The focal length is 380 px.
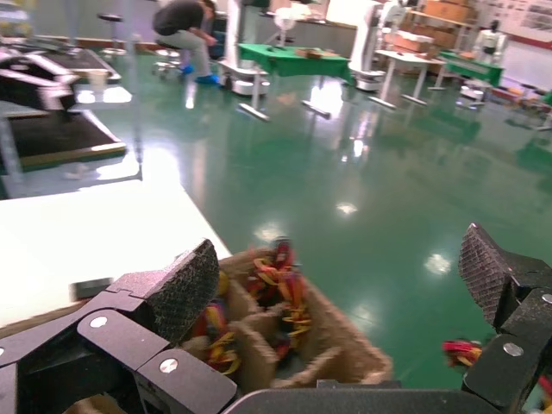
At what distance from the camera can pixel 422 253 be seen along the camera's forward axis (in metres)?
2.167

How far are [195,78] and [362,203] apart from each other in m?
2.869

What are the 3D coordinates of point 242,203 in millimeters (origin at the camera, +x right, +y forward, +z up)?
(-207, 2454, 24)

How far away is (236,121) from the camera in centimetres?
368.3

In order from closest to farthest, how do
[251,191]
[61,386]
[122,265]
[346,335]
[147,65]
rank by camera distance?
1. [61,386]
2. [346,335]
3. [122,265]
4. [251,191]
5. [147,65]

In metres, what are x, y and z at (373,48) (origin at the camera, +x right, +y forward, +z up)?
(1.382, 5.244, 2.249)

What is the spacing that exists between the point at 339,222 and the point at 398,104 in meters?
3.163

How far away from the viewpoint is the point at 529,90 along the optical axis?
5.512 metres

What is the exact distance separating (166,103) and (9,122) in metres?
2.008

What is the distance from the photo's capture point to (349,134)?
12.273 ft

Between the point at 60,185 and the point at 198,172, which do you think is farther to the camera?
the point at 198,172

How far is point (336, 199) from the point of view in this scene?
261.6 cm

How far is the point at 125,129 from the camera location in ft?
10.030

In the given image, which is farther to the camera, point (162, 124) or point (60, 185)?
point (162, 124)

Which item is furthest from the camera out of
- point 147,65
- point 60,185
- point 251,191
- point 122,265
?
point 147,65

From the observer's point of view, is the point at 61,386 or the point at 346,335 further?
the point at 346,335

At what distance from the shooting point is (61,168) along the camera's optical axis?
1.753m

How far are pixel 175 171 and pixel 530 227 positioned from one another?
2.598 metres

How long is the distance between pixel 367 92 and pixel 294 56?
2.077 m

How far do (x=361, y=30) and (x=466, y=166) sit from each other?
2.803 meters

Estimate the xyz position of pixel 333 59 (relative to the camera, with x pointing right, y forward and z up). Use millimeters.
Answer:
(581, 3752, 1487)

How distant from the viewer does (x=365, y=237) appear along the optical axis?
7.396 feet

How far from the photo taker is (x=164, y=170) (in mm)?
2716
